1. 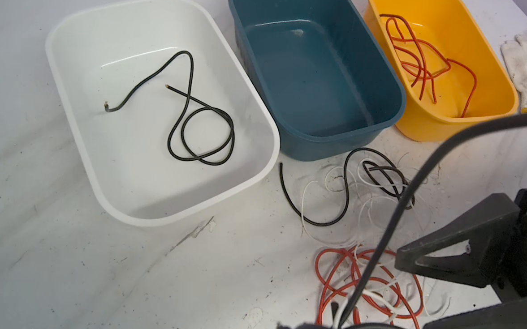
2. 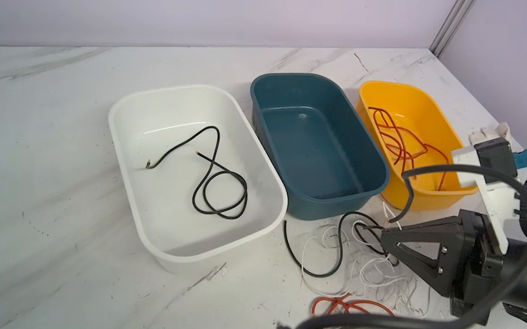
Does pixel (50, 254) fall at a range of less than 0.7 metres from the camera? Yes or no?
Yes
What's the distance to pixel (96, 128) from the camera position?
Estimated at 0.466 metres.
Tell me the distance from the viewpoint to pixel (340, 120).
The camera is 0.514 metres from pixel (340, 120).
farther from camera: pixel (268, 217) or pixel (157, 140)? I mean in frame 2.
Looks like pixel (157, 140).
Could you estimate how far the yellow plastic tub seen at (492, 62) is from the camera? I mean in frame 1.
It's roughly 0.390 metres from the lens.
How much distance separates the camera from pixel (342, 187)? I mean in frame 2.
I'd estimate 0.465 metres.
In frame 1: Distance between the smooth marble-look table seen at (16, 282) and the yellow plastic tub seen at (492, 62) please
Roughly 0.585 metres in a straight line.
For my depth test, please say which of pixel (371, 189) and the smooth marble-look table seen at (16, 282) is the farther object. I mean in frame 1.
Pixel (371, 189) lies farther out.
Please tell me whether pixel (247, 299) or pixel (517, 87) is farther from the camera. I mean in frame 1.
Pixel (517, 87), it's more distant.
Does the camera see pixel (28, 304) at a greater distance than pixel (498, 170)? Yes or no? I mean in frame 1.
No
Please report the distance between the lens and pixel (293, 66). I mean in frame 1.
The depth is 0.424 metres.
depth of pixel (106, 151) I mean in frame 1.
I'd estimate 0.338 metres.
